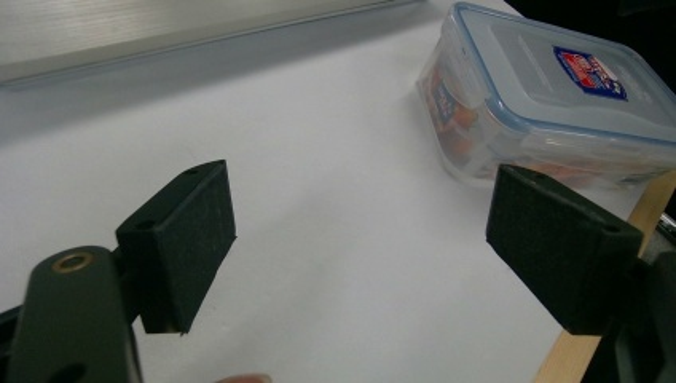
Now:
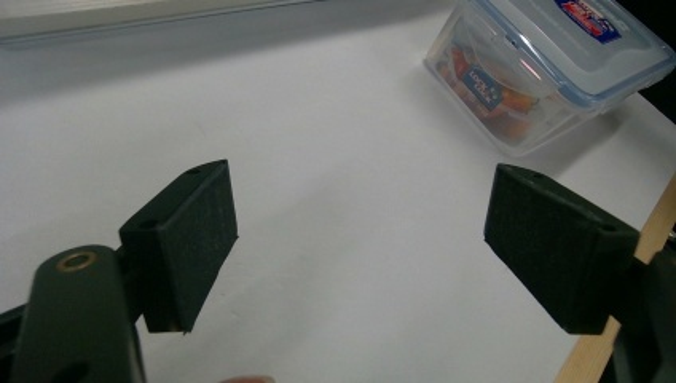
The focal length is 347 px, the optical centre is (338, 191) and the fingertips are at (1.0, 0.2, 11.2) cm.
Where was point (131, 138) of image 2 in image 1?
[125, 164]
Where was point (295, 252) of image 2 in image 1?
[286, 262]
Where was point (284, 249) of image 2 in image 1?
[275, 260]
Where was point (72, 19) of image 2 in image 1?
[69, 59]
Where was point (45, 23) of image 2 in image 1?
[44, 64]
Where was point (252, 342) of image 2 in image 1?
[245, 349]
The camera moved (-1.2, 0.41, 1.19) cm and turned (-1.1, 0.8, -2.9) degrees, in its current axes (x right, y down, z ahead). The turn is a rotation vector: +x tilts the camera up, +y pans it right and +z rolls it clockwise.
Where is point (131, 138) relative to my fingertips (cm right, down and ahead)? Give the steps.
Match in image 1: (125, 164)
Lens distortion: small, but the point shifts too little to triangulate reliably
Depth by eye ≈ 17.2 cm
Right of the camera = (x - centre x) · depth / focal length = (131 - 338) · 17.2 / 347 = -10.3 cm
Down from the camera = (y - centre y) · depth / focal length = (138 - 191) · 17.2 / 347 = -2.6 cm
From the fingertips = (right, down, depth) - fingertips = (-10.3, -2.6, 17.2) - (1.0, 0.2, 11.2) = (-11.3, -2.8, 6.0) cm
Between the fingers? no
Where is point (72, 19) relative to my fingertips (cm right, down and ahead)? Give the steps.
Match in image 1: (69, 59)
Lens distortion: small
With the camera's turn undone = (69, 59) rotated by (1.1, -0.8, 2.9) degrees = (66, 36)
Parallax in y = 36 - 19 = 17 px
Pixels from centre = 36 - 191 = -155 px
Depth = (focal length · move down - pixels from centre · move ahead) / parallax = (347 · 0.41 - (-155) · 1.19) / 17 = (142.27 - (-184.45)) / 17 = 326.72 / 17 = 19.2 cm
Right of the camera ≈ -14.9 cm
Down from the camera ≈ -9.6 cm
From the fingertips = (right, down, depth) - fingertips = (-14.9, -9.6, 19.2) - (1.0, 0.2, 11.2) = (-15.9, -9.8, 8.0) cm
Between the fingers? no
